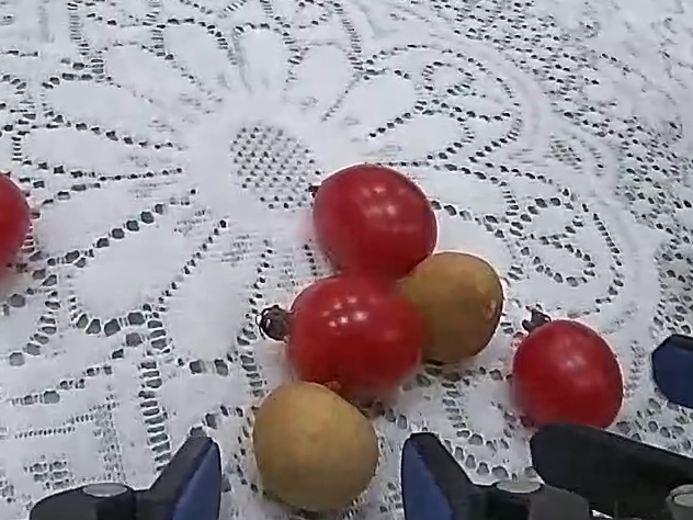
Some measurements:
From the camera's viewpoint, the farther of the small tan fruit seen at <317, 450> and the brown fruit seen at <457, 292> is the brown fruit.
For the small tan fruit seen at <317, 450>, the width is 3 cm.
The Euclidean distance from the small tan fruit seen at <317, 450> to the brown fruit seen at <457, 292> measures 6 cm.
